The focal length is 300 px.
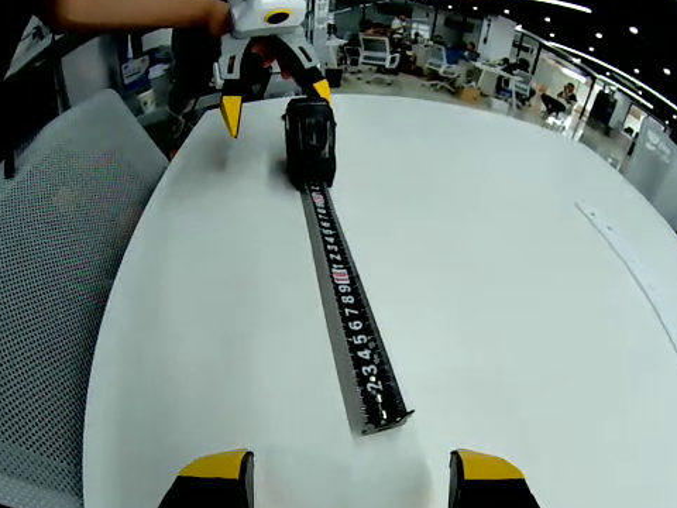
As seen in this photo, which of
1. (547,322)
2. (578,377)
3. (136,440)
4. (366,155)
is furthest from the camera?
(366,155)

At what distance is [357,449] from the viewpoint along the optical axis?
12.6 cm

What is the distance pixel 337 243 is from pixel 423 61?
484.9 centimetres

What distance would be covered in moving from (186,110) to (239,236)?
1.03 meters

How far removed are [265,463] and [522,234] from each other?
0.985 feet

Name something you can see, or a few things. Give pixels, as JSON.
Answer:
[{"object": "grey mesh chair", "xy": [9, 313]}]

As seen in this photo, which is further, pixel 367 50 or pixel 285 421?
pixel 367 50

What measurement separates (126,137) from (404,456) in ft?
1.44

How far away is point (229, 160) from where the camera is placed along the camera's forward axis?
0.34 metres

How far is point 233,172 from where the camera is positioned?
0.32 metres

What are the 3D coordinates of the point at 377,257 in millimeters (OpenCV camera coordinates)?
(29, 3, 226)

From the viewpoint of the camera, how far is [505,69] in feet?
11.57

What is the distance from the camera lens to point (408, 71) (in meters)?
3.99

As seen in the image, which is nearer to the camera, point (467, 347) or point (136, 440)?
point (136, 440)

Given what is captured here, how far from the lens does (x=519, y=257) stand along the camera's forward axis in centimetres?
24.1

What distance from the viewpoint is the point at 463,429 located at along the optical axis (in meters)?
0.13

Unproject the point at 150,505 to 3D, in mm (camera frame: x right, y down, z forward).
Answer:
(-104, 124, 90)

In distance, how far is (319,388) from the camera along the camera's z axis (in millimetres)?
150
